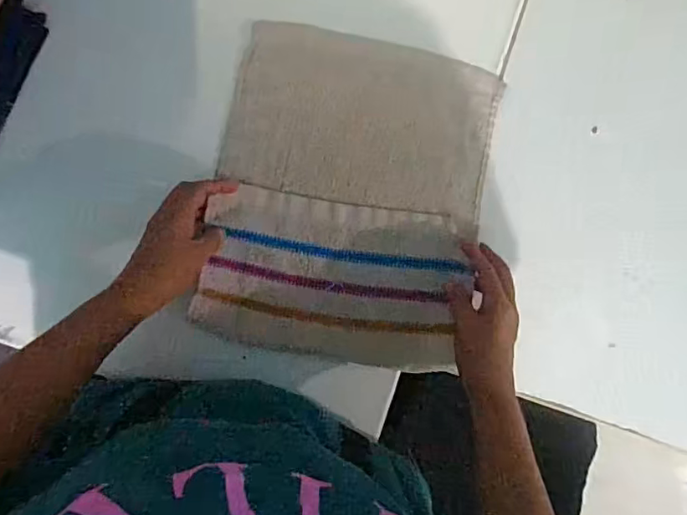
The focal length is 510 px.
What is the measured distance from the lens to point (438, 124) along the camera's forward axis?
0.521m

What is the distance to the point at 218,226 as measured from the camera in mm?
488

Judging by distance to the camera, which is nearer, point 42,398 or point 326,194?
point 42,398

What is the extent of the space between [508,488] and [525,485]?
0.014 meters

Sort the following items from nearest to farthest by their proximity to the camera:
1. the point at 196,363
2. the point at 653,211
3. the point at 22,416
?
1. the point at 22,416
2. the point at 196,363
3. the point at 653,211

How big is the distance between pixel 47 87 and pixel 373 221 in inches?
13.88

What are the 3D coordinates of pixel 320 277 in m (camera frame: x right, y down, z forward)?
(-0.022, 0.018, 0.518)

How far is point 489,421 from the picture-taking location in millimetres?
438

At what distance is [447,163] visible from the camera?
1.711ft

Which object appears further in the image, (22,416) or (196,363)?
(196,363)

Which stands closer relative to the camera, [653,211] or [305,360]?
[305,360]

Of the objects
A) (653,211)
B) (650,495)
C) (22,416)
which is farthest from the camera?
(650,495)

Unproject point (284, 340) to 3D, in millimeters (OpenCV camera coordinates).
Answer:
(-59, 81, 522)

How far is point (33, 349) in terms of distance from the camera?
0.367 m

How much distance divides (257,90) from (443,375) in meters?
0.341

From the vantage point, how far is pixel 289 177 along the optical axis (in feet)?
1.675

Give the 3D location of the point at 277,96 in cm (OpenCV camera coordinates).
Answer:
(-6.7, -16.5, 51.2)

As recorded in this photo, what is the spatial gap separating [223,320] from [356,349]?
0.135m

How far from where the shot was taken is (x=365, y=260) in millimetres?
518

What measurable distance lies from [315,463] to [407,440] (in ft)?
0.733

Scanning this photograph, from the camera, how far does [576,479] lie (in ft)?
2.737

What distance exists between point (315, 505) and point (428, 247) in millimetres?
287

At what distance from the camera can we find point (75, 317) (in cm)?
39.6
